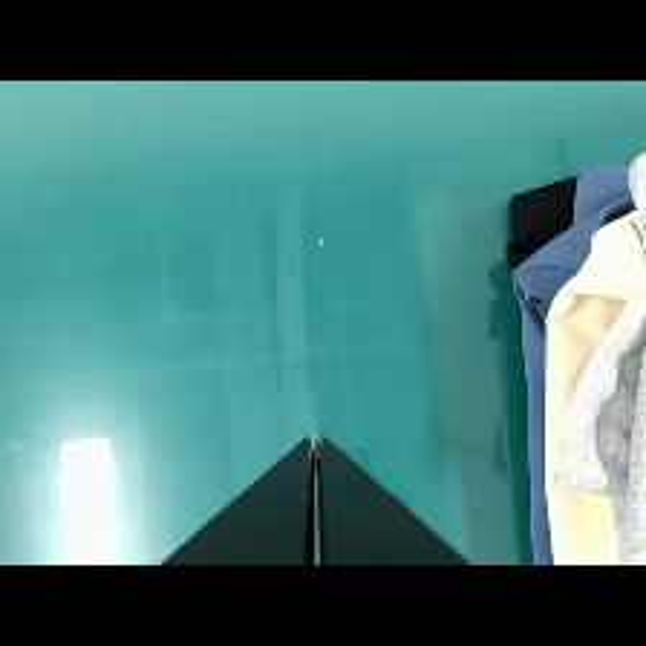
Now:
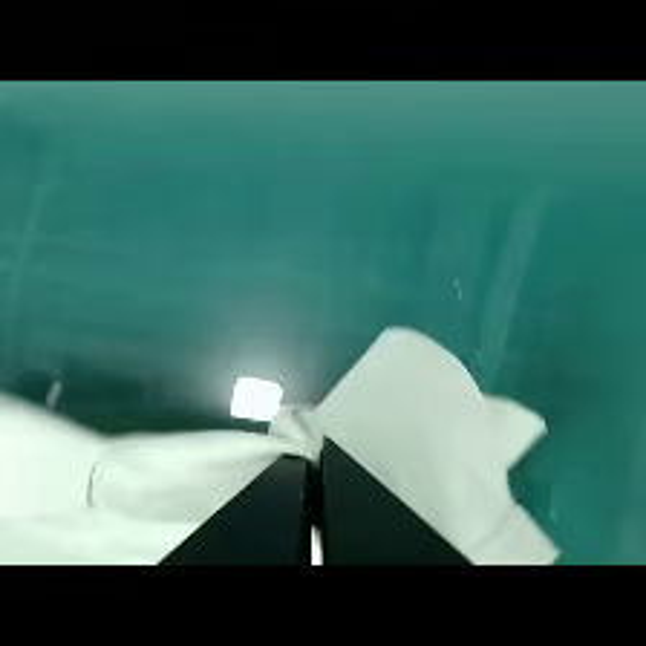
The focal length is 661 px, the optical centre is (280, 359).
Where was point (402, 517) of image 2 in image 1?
on the gripper
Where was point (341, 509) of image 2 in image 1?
on the gripper
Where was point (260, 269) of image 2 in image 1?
out of view
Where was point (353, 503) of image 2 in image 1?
on the gripper
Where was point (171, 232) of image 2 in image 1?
out of view
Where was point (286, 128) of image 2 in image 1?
out of view
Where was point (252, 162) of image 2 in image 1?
out of view
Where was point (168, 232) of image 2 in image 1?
out of view
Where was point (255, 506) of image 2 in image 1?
on the gripper
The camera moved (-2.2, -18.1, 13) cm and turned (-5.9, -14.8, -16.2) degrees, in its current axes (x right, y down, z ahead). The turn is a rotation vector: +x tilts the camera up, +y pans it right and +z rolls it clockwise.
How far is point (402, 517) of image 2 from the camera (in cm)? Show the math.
Same point in image 1: it moves with the camera, so can't triangulate
Estimated depth ≈ 12.2 cm
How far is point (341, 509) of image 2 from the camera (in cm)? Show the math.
Same point in image 1: it moves with the camera, so can't triangulate
Estimated depth ≈ 12.7 cm
